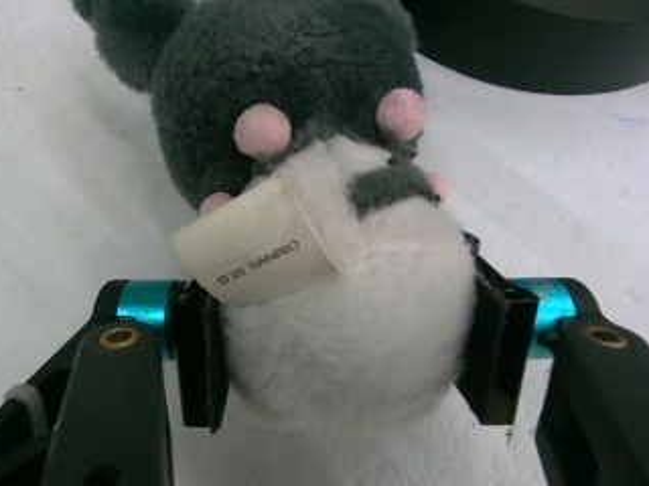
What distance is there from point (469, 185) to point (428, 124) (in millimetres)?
24

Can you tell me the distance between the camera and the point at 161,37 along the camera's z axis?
3.98 inches

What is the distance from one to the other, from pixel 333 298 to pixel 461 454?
0.062m

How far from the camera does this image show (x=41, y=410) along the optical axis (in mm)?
61

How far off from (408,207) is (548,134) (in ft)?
0.346

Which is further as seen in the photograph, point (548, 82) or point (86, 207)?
point (548, 82)

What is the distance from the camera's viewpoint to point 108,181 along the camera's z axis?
127mm

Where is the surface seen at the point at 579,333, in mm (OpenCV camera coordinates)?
(39, 14, 72)

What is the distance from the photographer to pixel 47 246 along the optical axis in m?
0.118

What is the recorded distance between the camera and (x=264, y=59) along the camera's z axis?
8.4 centimetres

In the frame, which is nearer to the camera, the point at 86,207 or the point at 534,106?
the point at 86,207

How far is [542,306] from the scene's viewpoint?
0.080 metres

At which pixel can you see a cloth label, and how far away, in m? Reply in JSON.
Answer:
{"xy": [256, 260], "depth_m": 0.066}

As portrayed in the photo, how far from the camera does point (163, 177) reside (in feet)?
0.425

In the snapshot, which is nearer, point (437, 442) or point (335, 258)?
point (335, 258)

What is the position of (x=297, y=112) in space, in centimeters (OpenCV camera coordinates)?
(-0.5, -2.5, 8.5)

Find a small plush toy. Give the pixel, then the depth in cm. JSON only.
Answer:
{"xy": [313, 203], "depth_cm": 6.4}

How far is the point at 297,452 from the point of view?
0.106 metres

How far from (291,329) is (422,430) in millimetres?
61
